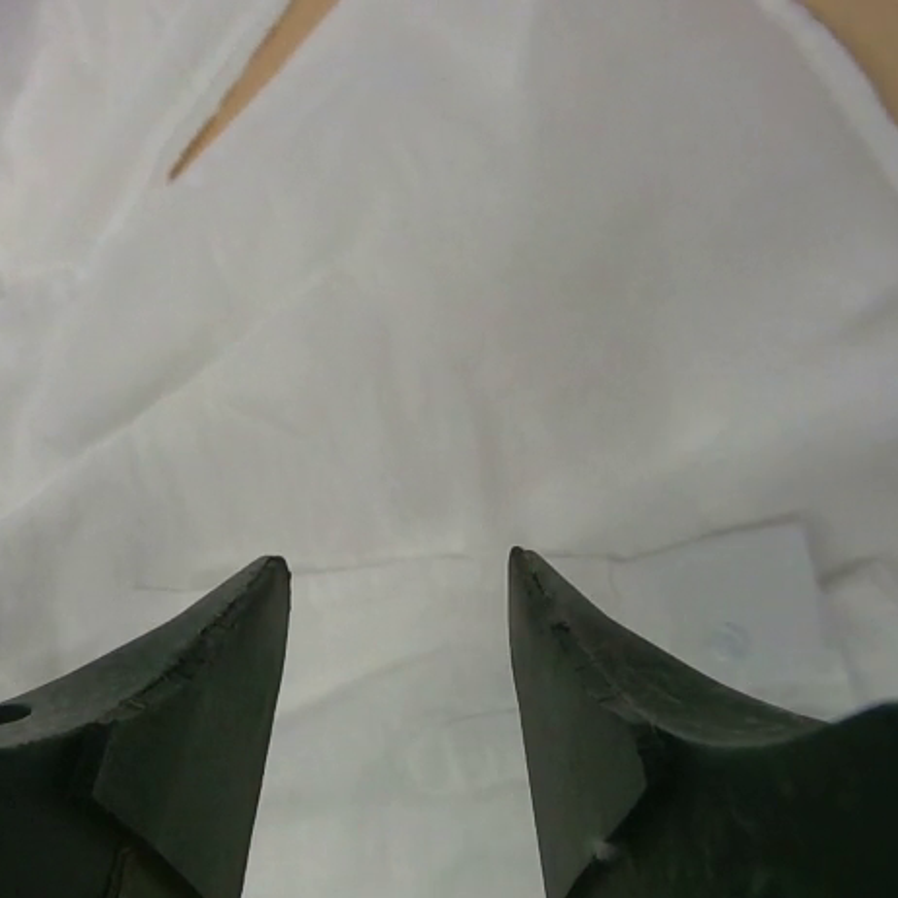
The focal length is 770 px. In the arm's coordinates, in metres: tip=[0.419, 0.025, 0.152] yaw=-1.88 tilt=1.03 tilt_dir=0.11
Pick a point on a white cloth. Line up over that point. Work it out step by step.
White cloth: at (595, 280)
Going straight down, the gripper lands at: (614, 538)
Gap right in the picture: about -0.003 m
Gap up in the picture: about 0.083 m
Picture right, in the arm's axes = (cos(yaw), sin(yaw)) = (cos(-1.88), sin(-1.88)) = (-0.304, -0.953)
Picture up, in the arm's axes = (-sin(yaw), cos(yaw)) = (0.953, -0.304)
Move = gap right * picture right + gap up * picture up = -0.003 * (-0.304, -0.953) + 0.083 * (0.953, -0.304) = (0.080, -0.022) m
New position = tip + move = (0.419, 0.025) + (0.080, -0.022) = (0.499, 0.003) m
Length of the move = sqrt(0.080^2 + (-0.022)^2) = 0.083 m
Lined up before the move (within 0.02 m)? 0.083 >= 0.02, so no
